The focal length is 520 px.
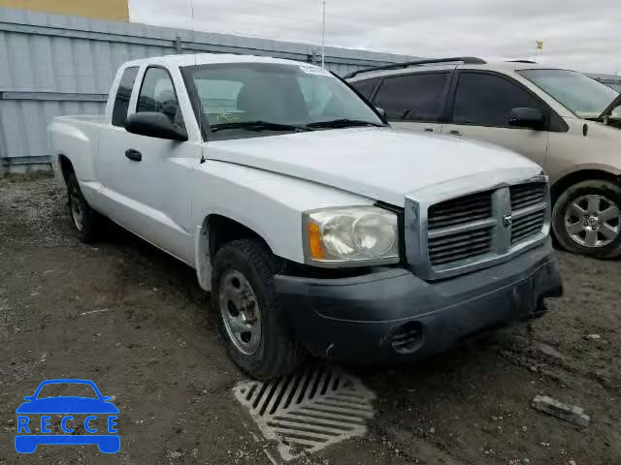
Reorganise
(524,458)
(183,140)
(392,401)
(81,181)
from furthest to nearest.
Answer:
(81,181)
(183,140)
(392,401)
(524,458)

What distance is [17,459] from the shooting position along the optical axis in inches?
91.7

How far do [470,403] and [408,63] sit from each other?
15.5ft

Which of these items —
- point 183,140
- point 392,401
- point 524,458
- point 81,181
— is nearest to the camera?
point 524,458

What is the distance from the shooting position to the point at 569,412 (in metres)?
2.57

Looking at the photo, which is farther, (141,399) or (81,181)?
(81,181)

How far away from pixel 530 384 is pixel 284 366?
136 cm

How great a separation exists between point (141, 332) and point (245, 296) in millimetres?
1055

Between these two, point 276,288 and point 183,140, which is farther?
point 183,140

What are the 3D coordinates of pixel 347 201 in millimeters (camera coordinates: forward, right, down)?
(2389, 170, -139)

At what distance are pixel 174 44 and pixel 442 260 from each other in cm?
875

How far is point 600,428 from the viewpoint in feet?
8.16

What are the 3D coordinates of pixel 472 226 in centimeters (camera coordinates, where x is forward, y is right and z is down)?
(250, 77, -3)

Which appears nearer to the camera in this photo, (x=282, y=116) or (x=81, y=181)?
(x=282, y=116)

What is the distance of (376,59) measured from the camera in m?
12.3

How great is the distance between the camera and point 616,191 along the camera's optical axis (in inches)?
184

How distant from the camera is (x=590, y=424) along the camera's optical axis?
8.26 ft

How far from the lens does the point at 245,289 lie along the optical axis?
287cm

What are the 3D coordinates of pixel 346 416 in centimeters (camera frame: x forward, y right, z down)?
(265, 18, 93)

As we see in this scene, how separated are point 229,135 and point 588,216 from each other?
3.48m

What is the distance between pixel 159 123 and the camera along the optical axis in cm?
325

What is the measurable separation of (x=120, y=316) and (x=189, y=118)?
1526 millimetres

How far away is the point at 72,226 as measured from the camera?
245 inches
